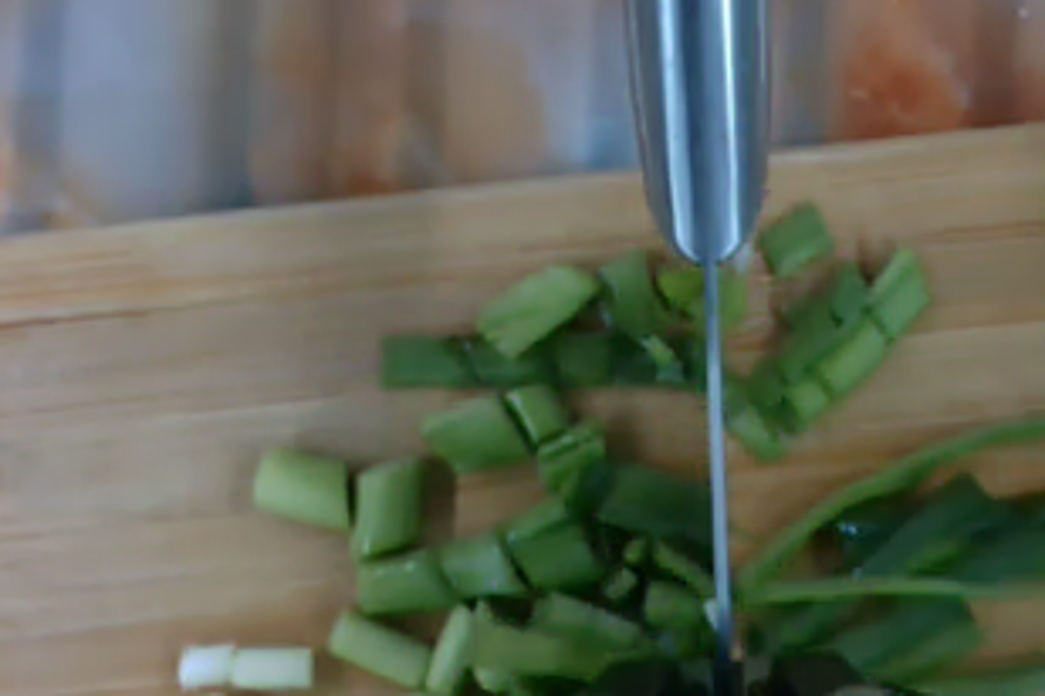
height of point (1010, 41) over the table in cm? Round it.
Its height is 0 centimeters.
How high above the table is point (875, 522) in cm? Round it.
It's 2 centimeters up.
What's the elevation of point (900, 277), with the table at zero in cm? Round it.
It's 2 centimeters up.
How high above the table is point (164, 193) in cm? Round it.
It's 0 centimeters up.
